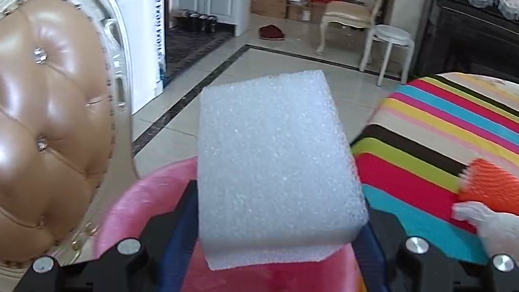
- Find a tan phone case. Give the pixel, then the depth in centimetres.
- The camera can't see the tan phone case from here.
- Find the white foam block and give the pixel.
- (x=274, y=176)
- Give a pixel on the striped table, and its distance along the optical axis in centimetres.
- (x=449, y=132), 53.1 centimeters
